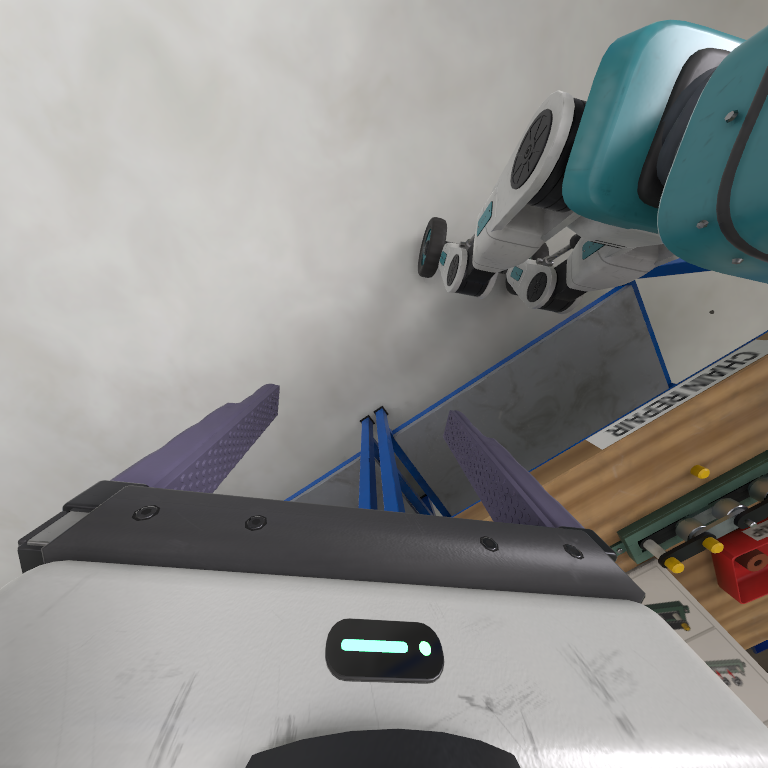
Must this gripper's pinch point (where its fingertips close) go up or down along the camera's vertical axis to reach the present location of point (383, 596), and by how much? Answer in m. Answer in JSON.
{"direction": "down", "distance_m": 0.019}

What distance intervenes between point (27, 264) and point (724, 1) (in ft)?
9.19

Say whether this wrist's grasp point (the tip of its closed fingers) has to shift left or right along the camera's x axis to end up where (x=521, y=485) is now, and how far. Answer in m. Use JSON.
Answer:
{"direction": "right", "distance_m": 0.076}

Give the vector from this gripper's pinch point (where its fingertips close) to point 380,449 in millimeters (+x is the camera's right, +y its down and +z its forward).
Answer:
(2, 212, 753)

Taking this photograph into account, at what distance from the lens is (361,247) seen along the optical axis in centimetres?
112.1

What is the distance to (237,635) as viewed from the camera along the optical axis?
0.04 metres

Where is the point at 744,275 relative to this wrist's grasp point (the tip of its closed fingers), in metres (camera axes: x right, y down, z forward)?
(0.397, -0.137, 0.079)

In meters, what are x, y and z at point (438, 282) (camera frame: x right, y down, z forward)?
(0.239, -0.444, 1.177)

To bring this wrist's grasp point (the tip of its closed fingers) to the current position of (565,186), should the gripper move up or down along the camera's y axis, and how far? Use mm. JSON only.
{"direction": "up", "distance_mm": 297}

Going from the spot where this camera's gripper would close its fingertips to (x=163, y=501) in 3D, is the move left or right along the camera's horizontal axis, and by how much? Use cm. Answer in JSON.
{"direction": "left", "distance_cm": 3.9}

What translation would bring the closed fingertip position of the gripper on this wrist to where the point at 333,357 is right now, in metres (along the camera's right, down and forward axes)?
(-0.218, -0.144, 1.030)

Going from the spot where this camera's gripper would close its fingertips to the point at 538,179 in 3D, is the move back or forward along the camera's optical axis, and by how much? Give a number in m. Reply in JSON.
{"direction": "forward", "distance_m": 0.201}

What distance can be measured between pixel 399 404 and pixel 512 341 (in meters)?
0.61

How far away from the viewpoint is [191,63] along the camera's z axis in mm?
932

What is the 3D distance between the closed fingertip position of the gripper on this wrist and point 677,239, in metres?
0.35

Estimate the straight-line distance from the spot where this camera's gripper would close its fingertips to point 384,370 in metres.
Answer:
1.06

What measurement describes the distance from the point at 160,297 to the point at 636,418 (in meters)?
1.56

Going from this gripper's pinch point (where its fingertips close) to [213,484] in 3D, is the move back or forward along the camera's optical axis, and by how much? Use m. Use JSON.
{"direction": "back", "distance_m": 0.091}

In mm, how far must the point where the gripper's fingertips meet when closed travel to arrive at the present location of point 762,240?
354

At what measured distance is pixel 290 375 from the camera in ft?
4.09
